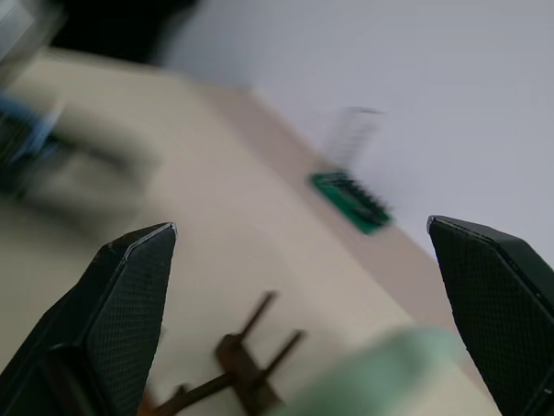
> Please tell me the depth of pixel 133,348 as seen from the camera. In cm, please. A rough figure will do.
Roughly 7 centimetres from the viewpoint.
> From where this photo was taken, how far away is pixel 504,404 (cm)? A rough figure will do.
It's about 7 centimetres away.
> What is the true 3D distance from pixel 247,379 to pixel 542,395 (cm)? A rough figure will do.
They're about 27 centimetres apart.
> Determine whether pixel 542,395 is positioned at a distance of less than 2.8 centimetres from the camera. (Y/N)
N
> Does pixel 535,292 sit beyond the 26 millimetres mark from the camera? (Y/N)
Y
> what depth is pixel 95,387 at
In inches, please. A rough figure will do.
Around 2 inches.
